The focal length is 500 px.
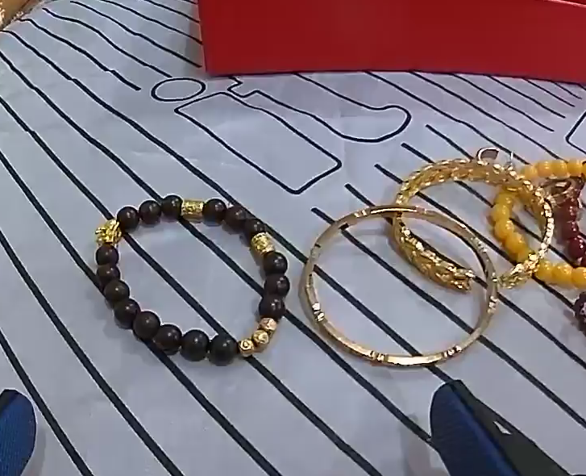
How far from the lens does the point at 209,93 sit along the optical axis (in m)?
0.228

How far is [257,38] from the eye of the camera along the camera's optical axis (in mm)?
225

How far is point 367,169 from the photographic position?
19.4 cm

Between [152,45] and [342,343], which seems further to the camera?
[152,45]

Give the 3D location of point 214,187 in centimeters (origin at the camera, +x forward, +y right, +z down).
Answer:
(18.3, -2.9, -1.9)

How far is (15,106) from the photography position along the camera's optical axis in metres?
0.221

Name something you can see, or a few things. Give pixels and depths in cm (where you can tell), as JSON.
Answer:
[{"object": "dark bead bracelet", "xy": [109, 277]}, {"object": "plain gold bangle", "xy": [391, 358]}, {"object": "empty red box", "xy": [391, 31], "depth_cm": 22.7}, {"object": "ornate gold bangle", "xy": [430, 269]}]

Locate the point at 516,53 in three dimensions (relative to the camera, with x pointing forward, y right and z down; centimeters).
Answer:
(23.7, 12.3, -9.8)

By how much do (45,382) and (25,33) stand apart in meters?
0.261

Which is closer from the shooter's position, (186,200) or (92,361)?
(92,361)

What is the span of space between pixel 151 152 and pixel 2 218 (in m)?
0.067

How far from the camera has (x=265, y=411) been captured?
127 mm

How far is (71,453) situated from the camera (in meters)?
0.114

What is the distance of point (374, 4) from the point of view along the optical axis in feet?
0.707

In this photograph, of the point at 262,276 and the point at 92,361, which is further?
the point at 262,276

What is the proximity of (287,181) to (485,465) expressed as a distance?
128 millimetres

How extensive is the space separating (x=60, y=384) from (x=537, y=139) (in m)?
0.223

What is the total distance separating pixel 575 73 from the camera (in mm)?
247
